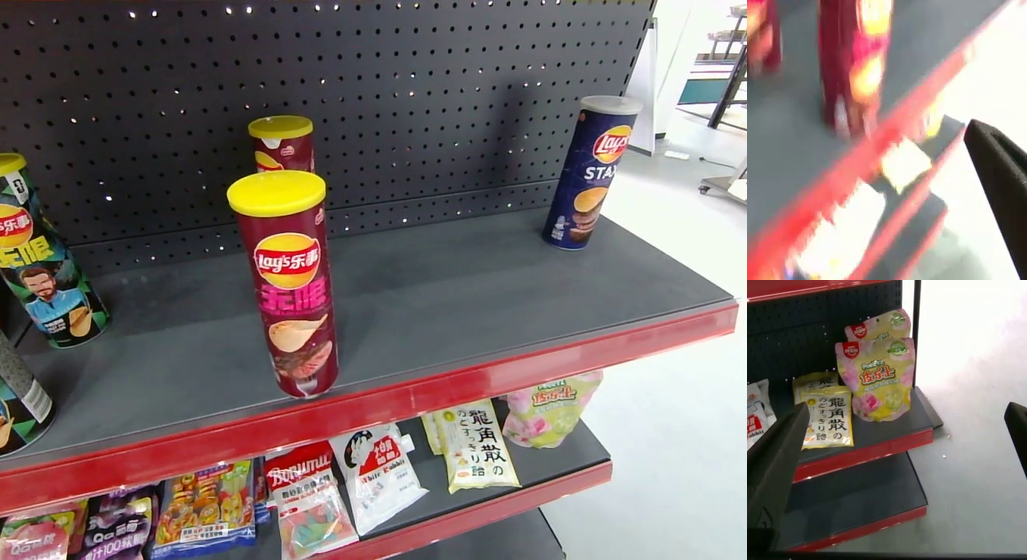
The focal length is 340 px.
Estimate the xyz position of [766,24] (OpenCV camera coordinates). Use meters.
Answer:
(-0.157, -0.152, 0.419)

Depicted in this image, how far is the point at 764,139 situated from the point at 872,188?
1.596 ft

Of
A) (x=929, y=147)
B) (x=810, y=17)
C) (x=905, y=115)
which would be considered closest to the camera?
(x=905, y=115)

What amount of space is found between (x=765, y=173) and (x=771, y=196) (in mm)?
33

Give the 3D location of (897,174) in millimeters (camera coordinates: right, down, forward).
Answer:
(23, 86, 862)

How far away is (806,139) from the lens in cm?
38.1

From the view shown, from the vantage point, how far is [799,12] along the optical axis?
1.942 ft

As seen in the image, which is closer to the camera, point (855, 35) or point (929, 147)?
point (855, 35)

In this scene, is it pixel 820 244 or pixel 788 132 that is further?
pixel 820 244

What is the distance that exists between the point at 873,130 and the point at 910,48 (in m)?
0.185

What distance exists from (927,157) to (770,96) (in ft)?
1.882

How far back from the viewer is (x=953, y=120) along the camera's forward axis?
3.484 ft

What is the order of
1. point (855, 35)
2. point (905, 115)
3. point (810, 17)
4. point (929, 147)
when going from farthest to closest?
point (929, 147), point (810, 17), point (905, 115), point (855, 35)

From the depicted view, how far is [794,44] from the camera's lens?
52.0 centimetres

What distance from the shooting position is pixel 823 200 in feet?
1.100

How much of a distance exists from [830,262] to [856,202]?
15.0 centimetres

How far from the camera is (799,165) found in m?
0.351

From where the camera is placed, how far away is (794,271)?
662mm

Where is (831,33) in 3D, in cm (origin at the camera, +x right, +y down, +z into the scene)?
(-5.3, -10.1, 31.2)

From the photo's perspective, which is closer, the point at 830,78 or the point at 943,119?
the point at 830,78

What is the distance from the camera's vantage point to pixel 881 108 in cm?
42.8

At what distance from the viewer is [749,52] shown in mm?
437

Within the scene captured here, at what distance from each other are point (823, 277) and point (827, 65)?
1.616 feet
